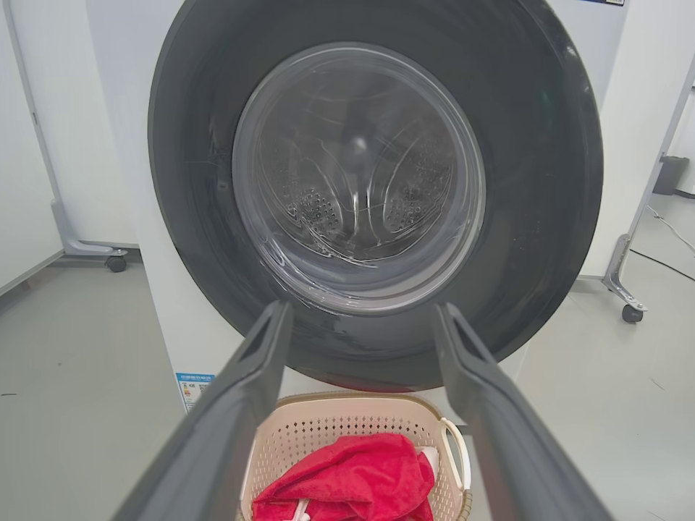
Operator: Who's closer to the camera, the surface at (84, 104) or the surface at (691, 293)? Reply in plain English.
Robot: Of the surface at (84, 104) and the surface at (691, 293), the shallower in depth is the surface at (84, 104).
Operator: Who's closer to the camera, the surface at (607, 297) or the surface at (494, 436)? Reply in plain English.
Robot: Of the surface at (607, 297) and the surface at (494, 436), the shallower in depth is the surface at (494, 436).
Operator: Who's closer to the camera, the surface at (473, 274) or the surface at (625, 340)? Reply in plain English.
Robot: Of the surface at (473, 274) and the surface at (625, 340), the shallower in depth is the surface at (473, 274).
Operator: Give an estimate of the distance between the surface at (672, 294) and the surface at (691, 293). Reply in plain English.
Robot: Taking depth into account, the surface at (672, 294) and the surface at (691, 293) are 9.2 cm apart.
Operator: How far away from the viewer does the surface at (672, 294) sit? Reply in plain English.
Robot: Relative to the camera, the surface at (672, 294) sits at a depth of 117.3 cm.
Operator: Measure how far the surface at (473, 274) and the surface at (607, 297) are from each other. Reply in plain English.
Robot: The straight-line distance between the surface at (473, 274) and the surface at (607, 297) is 110.5 cm.
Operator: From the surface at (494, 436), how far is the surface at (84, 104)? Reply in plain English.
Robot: The actual distance between the surface at (494, 436) and the surface at (84, 104) is close to 126.0 cm.
